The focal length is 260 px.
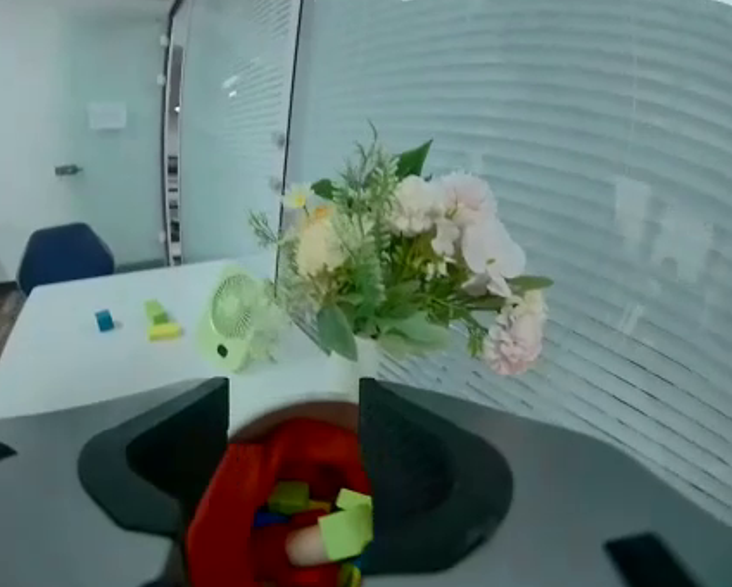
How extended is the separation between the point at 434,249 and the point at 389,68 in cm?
31.6

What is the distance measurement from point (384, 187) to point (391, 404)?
143mm

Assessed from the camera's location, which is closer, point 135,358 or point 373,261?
point 373,261

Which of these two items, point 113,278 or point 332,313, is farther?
point 113,278

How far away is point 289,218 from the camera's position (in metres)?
0.520

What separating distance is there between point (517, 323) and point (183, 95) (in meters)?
1.589

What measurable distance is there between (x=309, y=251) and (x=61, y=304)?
0.661m

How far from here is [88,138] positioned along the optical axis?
1.003 m

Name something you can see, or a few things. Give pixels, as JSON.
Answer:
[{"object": "container", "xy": [233, 542]}, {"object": "light green block", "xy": [346, 525]}]

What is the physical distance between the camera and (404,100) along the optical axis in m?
0.305

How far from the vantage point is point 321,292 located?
18.8cm

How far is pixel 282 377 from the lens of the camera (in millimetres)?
412

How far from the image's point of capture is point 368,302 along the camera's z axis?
17.5 cm

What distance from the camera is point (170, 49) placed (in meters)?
1.105

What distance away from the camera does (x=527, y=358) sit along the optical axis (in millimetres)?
157

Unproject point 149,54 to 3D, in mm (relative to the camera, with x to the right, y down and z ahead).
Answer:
(-1562, -1845, 1021)

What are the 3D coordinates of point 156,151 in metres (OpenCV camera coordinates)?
(-1.672, -1.153, 1.464)

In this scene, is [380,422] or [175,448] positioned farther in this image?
[380,422]
